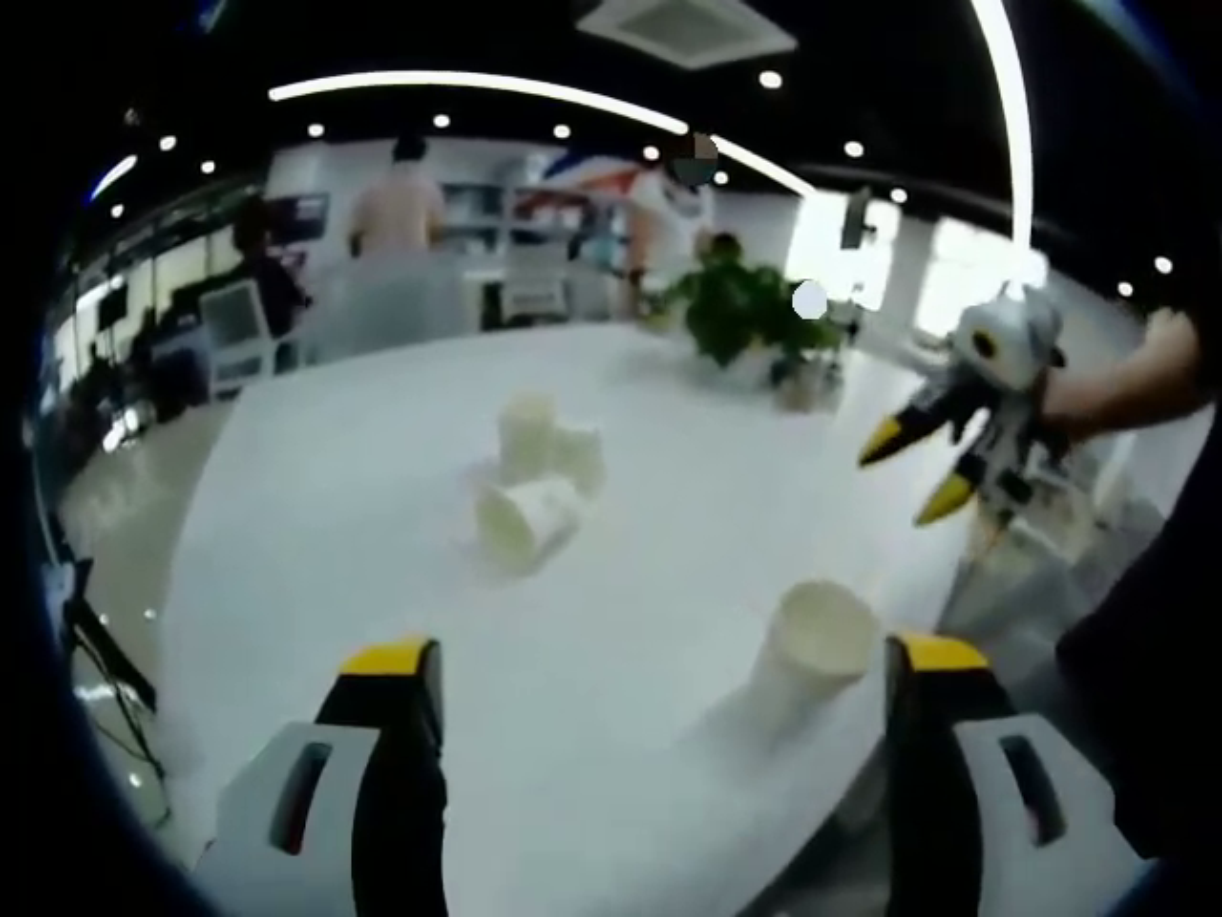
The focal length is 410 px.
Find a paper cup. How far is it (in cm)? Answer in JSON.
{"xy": [524, 520], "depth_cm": 33.1}
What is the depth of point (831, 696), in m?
0.208
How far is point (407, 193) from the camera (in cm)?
156.0
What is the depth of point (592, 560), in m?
0.373
